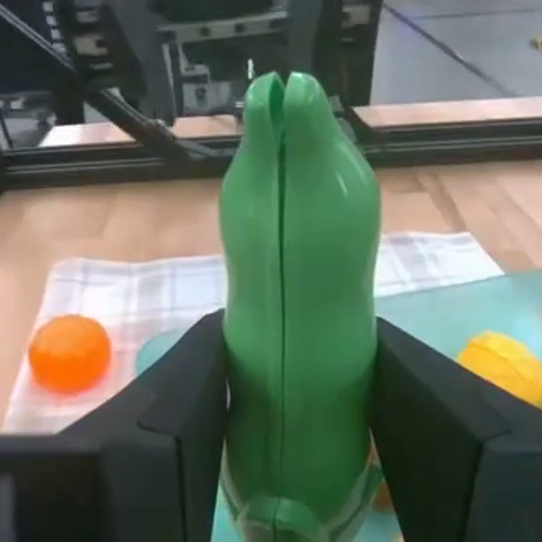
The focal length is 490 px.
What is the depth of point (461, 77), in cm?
315.8
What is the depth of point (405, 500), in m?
0.082
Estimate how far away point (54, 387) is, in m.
0.314
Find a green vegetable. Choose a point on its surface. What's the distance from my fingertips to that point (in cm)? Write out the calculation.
Where the fingertips would meet: pixel (291, 351), depth ≈ 10.9 cm
Green vegetable: pixel (300, 301), depth ≈ 7.8 cm
Forward = object depth − fingertip depth = 7.8 − 10.9 = -3.1 cm
Right of the fingertips ≈ -0.1 cm
Down from the fingertips ≈ -1.3 cm
Straight-line distance = √(forward² + right² + down²) = √((-3.1)² + (-0.1)² + (-1.3)²) = 3.4 cm
